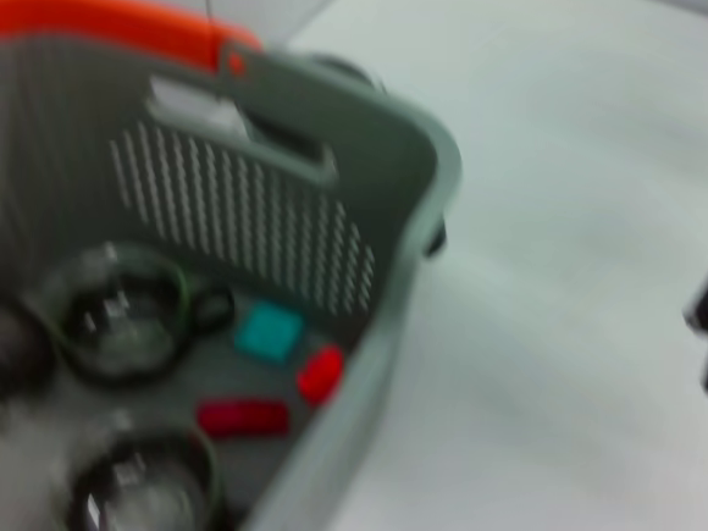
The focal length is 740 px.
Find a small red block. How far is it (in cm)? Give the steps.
Position in the image: (319, 379)
Opposite edges: (305, 397), (339, 350)
Span in pixels = √((339 − 305)² + (397 − 350)²) = 58 px
Physical span ≈ 3.3 cm
Distance = focal length × physical span / span in pixels = 740 × 3.3 / 58 = 42.1 cm
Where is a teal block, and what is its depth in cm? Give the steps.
Position in the image: (270, 335)
Opposite edges: (245, 322), (294, 344)
Span in pixels = √((294 − 245)² + (344 − 322)²) = 54 px
Physical span ≈ 3.2 cm
Distance = focal length × physical span / span in pixels = 740 × 3.2 / 54 = 43.9 cm
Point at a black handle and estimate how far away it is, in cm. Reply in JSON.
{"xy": [213, 305], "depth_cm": 44.6}
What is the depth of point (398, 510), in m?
0.390
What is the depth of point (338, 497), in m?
0.360
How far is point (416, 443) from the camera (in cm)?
41.6
